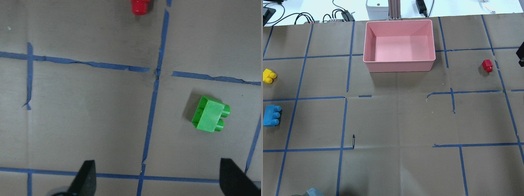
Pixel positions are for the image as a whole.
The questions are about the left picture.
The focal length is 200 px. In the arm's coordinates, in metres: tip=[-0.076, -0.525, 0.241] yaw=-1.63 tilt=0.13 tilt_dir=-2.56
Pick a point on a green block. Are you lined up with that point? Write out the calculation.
Green block: at (210, 113)
Spot straight below the gripper: (138, 95)
Error right in the image ~ 0.137 m
Error up in the image ~ -0.033 m
Image right, in the arm's axes = (cos(yaw), sin(yaw)) = (cos(-1.63), sin(-1.63)) = (-0.059, -0.998)
Image up, in the arm's axes = (-sin(yaw), cos(yaw)) = (0.998, -0.059)
Move = error right * image right + error up * image up = 0.137 * (-0.059, -0.998) + (-0.033) * (0.998, -0.059) = (-0.041, -0.135) m
New position = tip + move = (-0.076, -0.525) + (-0.041, -0.135) = (-0.117, -0.660) m
Length of the move = sqrt((-0.041)**2 + (-0.135)**2) = 0.141 m
Lined up (within 0.02 m)? 0.141 >= 0.02, so no
